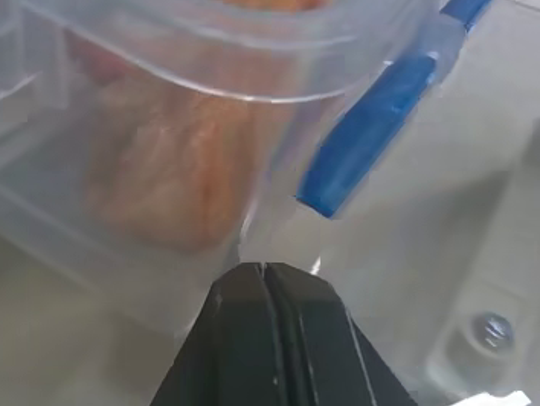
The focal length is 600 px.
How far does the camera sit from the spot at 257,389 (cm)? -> About 6.1 centimetres.
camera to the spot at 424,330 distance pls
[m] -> That's 0.157 metres.
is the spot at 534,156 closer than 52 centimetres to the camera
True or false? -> True.
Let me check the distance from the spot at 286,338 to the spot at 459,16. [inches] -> Just about 4.2 inches.
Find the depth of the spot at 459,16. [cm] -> 14.6 centimetres from the camera.
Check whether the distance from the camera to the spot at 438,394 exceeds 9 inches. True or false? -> False.
